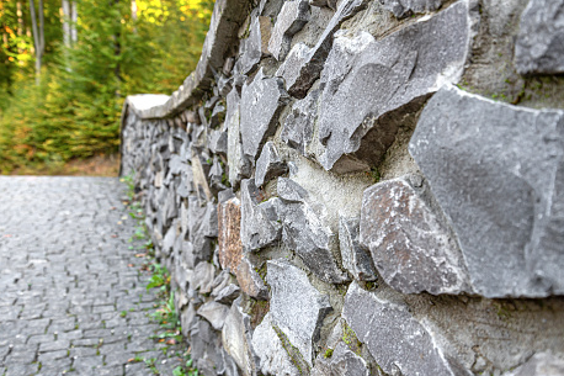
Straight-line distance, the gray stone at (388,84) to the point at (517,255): 24.3 centimeters.
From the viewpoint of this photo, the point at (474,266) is 46.2 centimeters away.
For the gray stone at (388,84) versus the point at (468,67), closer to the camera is the point at (468,67).
